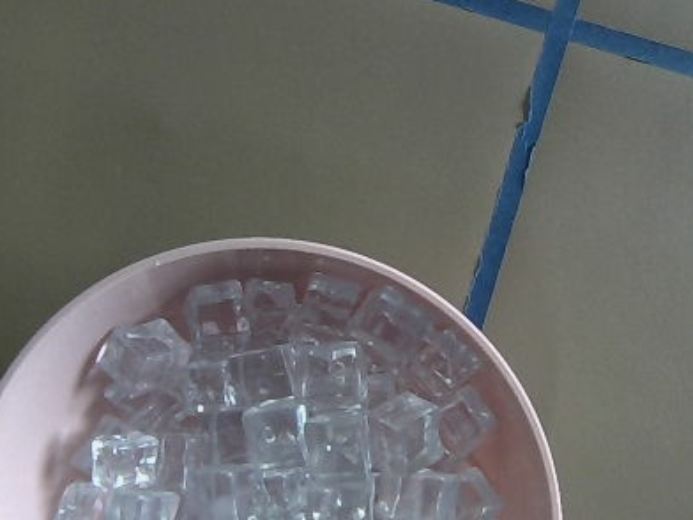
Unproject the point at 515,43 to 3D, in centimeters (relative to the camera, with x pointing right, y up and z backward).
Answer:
(7.4, 9.5, -35.8)

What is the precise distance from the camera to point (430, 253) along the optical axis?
365 millimetres

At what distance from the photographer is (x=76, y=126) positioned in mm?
380

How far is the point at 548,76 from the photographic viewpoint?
0.357 m

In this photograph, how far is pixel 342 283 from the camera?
1.045ft

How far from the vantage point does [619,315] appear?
0.358 metres

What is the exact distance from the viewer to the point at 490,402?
0.309m

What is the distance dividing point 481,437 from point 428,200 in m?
0.109

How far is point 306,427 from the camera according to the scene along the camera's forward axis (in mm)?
314

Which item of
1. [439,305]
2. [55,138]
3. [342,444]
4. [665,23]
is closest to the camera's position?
[439,305]

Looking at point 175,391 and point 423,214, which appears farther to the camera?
point 423,214

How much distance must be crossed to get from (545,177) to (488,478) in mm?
134

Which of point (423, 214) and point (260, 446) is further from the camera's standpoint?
point (423, 214)

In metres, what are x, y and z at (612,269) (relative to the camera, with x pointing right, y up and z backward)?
(0.119, -0.004, -0.357)

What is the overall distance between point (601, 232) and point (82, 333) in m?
0.218

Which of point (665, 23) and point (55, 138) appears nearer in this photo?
point (665, 23)

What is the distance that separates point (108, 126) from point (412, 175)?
137 mm

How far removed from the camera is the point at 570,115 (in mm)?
357

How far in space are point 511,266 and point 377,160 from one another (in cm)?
7.7

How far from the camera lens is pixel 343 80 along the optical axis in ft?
1.203

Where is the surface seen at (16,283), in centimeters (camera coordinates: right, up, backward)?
(-14.8, -1.1, -38.5)

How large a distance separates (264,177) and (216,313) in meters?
0.077

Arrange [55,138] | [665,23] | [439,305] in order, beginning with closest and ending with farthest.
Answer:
[439,305], [665,23], [55,138]
